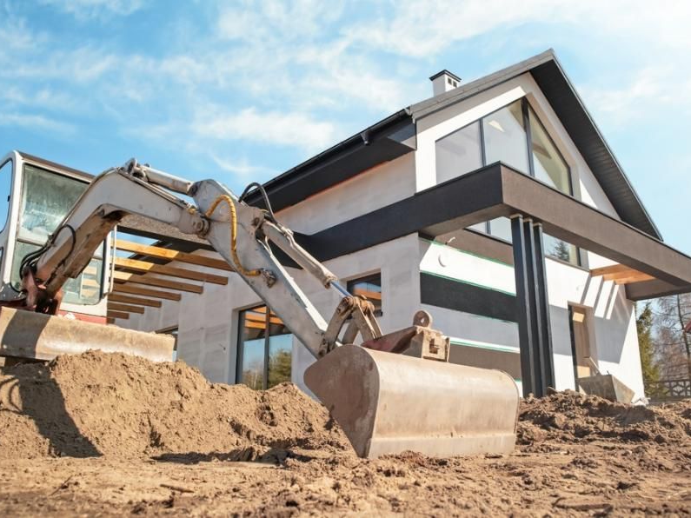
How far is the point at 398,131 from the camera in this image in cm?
1056

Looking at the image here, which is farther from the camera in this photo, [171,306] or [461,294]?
[171,306]

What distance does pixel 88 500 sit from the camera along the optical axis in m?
2.84

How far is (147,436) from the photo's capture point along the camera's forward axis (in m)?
5.35

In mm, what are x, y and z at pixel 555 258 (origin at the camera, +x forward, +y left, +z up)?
(13246, -4642, 9)

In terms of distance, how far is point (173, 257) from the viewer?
12028mm

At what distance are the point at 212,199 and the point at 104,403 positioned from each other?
2138 mm

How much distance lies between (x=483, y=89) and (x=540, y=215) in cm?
353

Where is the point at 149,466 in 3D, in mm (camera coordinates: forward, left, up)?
(4109, 1351, -1432)

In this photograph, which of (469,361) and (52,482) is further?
(469,361)

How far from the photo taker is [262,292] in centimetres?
485

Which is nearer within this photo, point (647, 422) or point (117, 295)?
point (647, 422)

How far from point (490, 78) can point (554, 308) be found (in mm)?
5013

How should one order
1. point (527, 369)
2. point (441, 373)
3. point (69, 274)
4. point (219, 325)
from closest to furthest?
point (441, 373) → point (69, 274) → point (527, 369) → point (219, 325)

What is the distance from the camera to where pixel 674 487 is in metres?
3.41

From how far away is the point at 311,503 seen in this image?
2.72 meters

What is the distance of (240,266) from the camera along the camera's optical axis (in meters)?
5.08

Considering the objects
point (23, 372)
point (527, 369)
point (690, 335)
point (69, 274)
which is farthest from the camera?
point (690, 335)

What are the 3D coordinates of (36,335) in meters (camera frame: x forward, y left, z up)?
(6.16, 3.20, -0.79)

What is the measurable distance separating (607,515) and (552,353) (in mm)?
7023

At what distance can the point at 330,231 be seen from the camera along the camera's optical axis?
12.1 meters

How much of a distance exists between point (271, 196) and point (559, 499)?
10.7m

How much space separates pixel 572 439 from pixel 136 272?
996 centimetres
